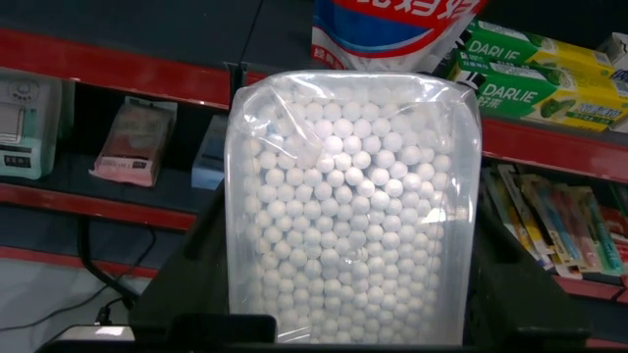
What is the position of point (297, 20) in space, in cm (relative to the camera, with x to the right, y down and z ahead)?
(-1.4, -17.5, 35.1)

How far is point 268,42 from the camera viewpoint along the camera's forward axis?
12.85 inches

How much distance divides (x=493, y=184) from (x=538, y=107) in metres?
0.531

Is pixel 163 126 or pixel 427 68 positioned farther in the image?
pixel 163 126

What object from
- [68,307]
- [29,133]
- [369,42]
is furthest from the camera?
[68,307]

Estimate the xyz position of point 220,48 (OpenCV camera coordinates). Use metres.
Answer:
(-0.088, -0.127, 0.313)

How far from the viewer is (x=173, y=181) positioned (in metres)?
0.714

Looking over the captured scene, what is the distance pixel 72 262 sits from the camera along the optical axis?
1.018 metres

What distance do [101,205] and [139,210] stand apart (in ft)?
0.259

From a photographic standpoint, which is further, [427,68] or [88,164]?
[88,164]

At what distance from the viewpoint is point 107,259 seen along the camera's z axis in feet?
3.282

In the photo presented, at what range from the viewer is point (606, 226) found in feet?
2.612

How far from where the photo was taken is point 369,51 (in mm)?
274

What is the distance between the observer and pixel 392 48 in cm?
27.0

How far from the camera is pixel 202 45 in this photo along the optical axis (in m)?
0.311

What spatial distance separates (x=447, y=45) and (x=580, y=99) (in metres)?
0.147

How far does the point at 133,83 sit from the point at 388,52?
0.789ft

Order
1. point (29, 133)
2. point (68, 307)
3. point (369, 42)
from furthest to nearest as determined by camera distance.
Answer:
point (68, 307)
point (29, 133)
point (369, 42)

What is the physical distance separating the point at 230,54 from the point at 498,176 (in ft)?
2.463

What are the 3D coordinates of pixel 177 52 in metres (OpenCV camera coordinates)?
(-0.126, -0.120, 0.303)

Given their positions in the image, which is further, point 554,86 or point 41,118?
point 41,118

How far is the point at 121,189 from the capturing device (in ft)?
2.254

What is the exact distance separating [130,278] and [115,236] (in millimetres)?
144
